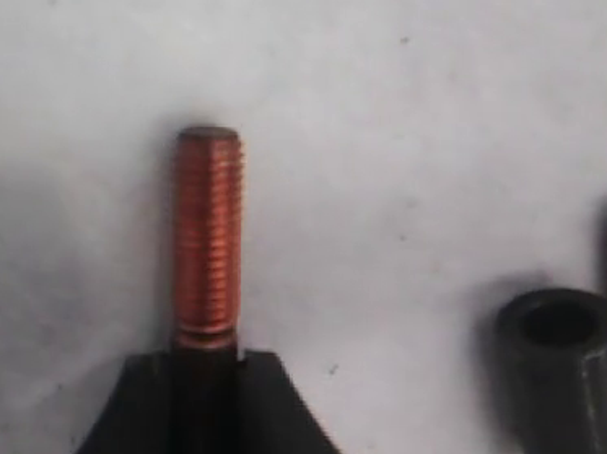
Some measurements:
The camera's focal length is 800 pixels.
Looking at this picture, how long is the copper bolt? around 3.0 centimeters
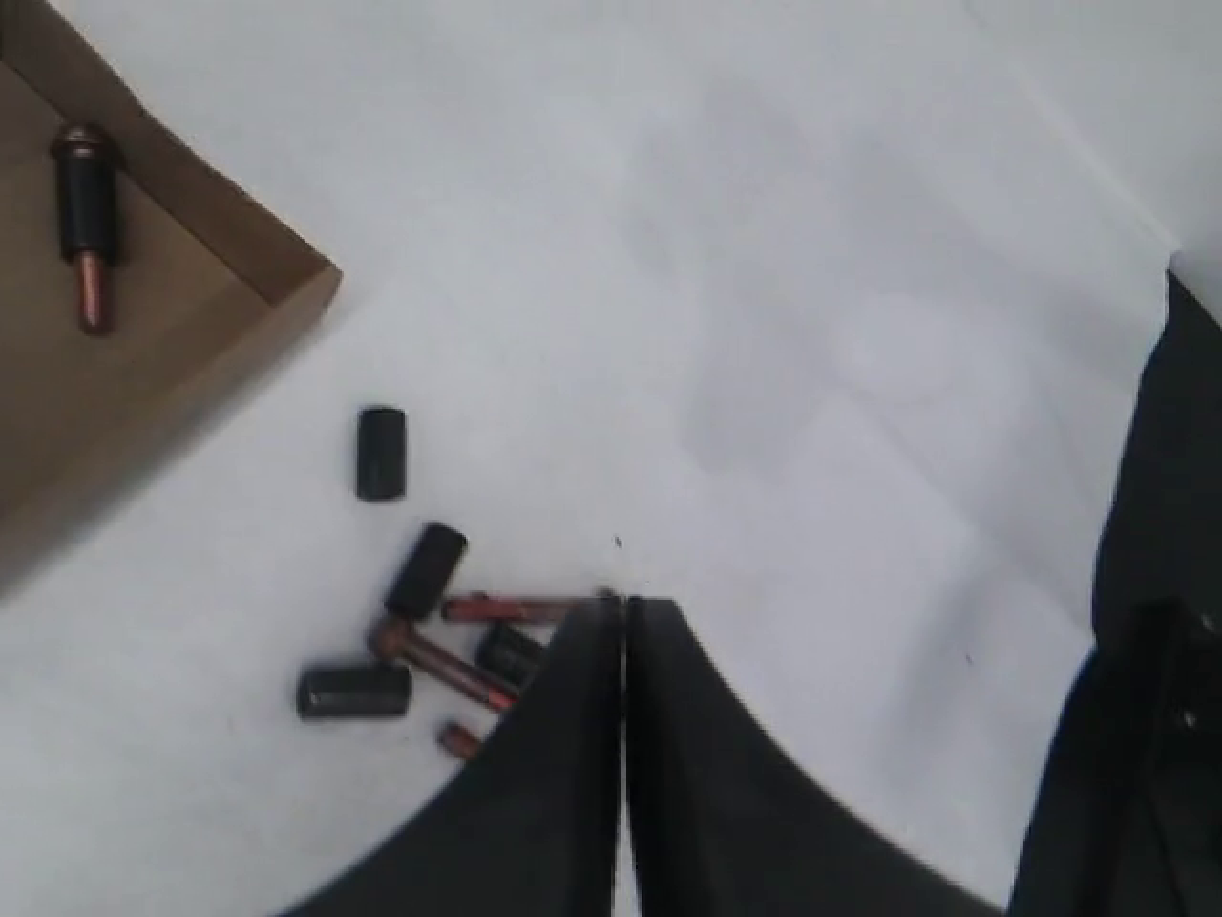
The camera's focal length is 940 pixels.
Looking at this picture, how long is the sleeve? around 3.6 centimeters
